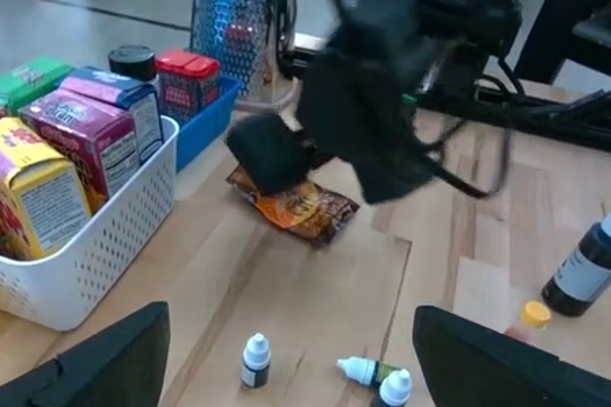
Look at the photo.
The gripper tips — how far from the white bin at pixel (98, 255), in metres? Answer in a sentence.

Distance from the claw tips to the white bin at pixel (98, 255) is estimated at 0.237 metres.

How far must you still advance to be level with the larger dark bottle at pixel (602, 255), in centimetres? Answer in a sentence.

The approach depth from the fingertips to the larger dark bottle at pixel (602, 255) is about 19.6 centimetres.

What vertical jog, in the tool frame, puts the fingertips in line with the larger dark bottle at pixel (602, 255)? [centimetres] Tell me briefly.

The gripper should go 5.8 centimetres down.

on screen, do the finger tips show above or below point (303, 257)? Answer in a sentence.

In the shot, the finger tips are below point (303, 257).

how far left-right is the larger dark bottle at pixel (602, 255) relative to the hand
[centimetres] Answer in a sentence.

Compared with the fingertips, the larger dark bottle at pixel (602, 255) sits off to the side by 23.9 centimetres to the right.

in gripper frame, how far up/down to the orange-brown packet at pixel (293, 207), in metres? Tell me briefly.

Move the gripper 0.054 metres down.

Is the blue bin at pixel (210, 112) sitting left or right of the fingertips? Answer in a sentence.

For alignment with the blue bin at pixel (210, 112), the direction of travel is left.

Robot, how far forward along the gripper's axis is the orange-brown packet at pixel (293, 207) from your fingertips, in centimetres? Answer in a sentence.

In the gripper's forward direction, the gap from the tips to the orange-brown packet at pixel (293, 207) measures 31.0 centimetres.

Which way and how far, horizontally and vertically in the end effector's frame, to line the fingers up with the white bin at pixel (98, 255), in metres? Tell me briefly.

It's 0.121 metres to the left and 0.058 metres down.

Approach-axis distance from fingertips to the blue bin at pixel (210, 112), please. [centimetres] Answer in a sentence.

Only counting the approach direction, the blue bin at pixel (210, 112) is forward of the fingertip plane by 40.9 centimetres.

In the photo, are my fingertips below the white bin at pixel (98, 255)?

Yes.

